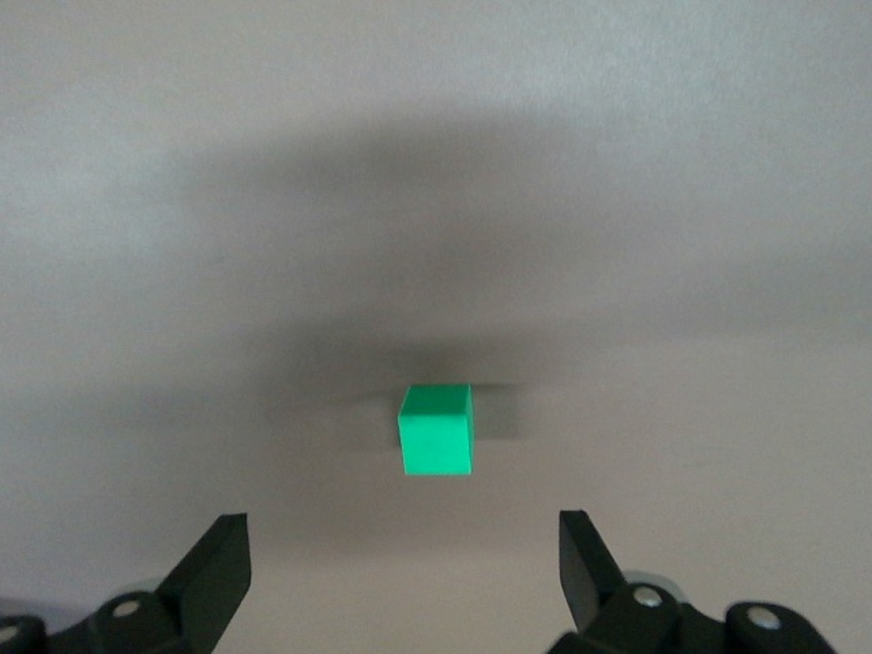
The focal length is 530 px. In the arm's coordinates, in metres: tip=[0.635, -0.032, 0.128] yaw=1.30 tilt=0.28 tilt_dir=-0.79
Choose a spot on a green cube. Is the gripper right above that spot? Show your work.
Green cube: at (438, 432)
Spot straight below the gripper: (450, 354)
Gap right in the picture ~ -0.003 m
Gap up in the picture ~ -0.029 m
Picture right, in the arm's axes = (cos(yaw), sin(yaw)) = (cos(1.30), sin(1.30)) = (0.267, 0.964)
Picture up, in the arm's axes = (-sin(yaw), cos(yaw)) = (-0.964, 0.267)
Move = gap right * picture right + gap up * picture up = -0.003 * (0.267, 0.964) + (-0.029) * (-0.964, 0.267) = (0.027, -0.011) m
Goal = tip + move = (0.635, -0.032) + (0.027, -0.011) = (0.662, -0.043) m
Length of the move = sqrt(0.027**2 + (-0.011)**2) = 0.029 m
Lined up (within 0.02 m)? 0.029 >= 0.02, so no
